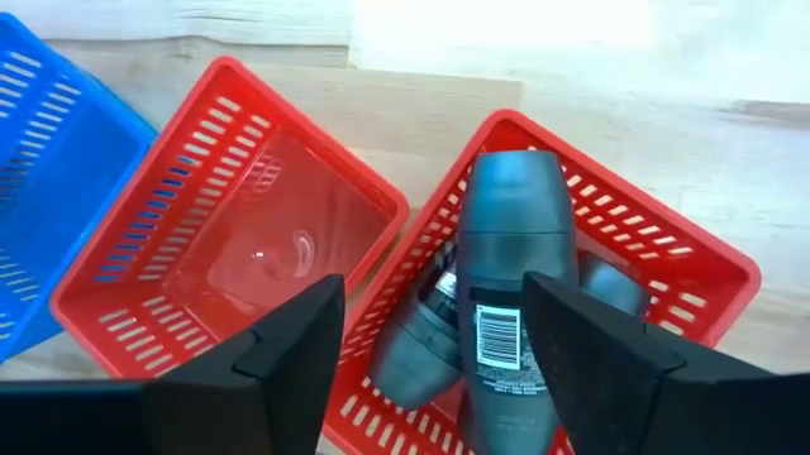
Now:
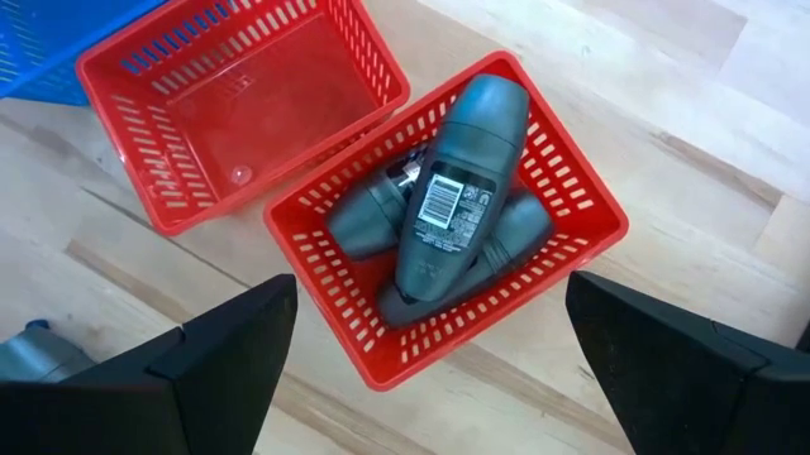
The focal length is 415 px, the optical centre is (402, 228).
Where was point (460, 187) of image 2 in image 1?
[515, 314]
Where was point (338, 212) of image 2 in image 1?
[378, 362]
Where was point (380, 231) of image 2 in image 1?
[436, 371]
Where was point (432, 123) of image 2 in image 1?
[448, 219]
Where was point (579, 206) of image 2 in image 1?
[670, 251]
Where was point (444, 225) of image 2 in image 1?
[515, 365]
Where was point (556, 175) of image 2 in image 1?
[624, 222]
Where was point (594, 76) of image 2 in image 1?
[618, 69]
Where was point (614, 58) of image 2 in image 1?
[634, 38]
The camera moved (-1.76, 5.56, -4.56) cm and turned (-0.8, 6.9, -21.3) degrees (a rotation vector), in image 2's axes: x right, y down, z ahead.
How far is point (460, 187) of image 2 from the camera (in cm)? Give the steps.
Match in image 1: (515, 314)
Lens distortion: small
Without the rotation = (515, 314) rotated by (0.8, -6.9, 21.3) degrees = (427, 332)
Disparity in y = 332 - 187 = 145 px
Pixels from centre = 332 - 228 = 104 px
Depth = (focal length * move down - pixels from centre * move ahead) / disparity = (415 * 5.56 - 104 * (-4.56)) / 145 = (2307.4 - (-474.24)) / 145 = 2781.64 / 145 = 19.2 cm
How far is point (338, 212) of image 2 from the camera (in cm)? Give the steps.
Match in image 1: (378, 362)
Lens distortion: small
Without the rotation = (378, 362) rotated by (0.8, -6.9, 21.3) degrees = (281, 331)
Disparity in y = 331 - 212 = 119 px
Pixels from centre = 331 - 228 = 103 px
Depth = (focal length * move down - pixels from centre * move ahead) / disparity = (415 * 5.56 - 103 * (-4.56)) / 119 = (2307.4 - (-469.68)) / 119 = 2777.08 / 119 = 23.3 cm
